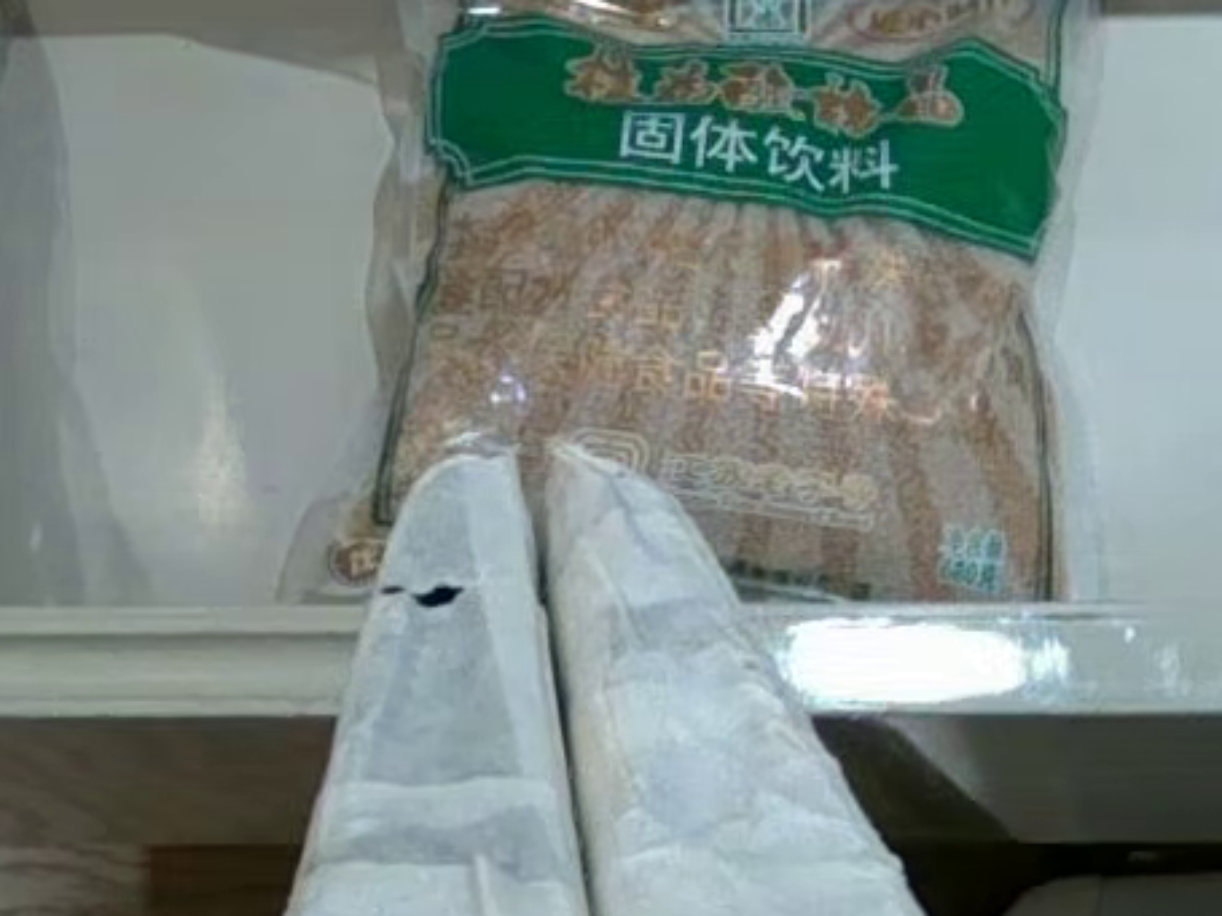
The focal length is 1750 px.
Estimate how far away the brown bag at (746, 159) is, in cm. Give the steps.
Actual size ≈ 21.1 cm
Edges: (393, 116), (1063, 198)
Size in the image = sqrt((1063 - 393)^2 + (198 - 116)^2) = 675 px
Depth = focal length * actual size / size in the image = 1750 * 21.1 / 675 = 54.7 cm
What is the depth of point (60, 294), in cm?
56.9
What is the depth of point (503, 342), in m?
0.507
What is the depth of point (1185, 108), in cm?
57.5
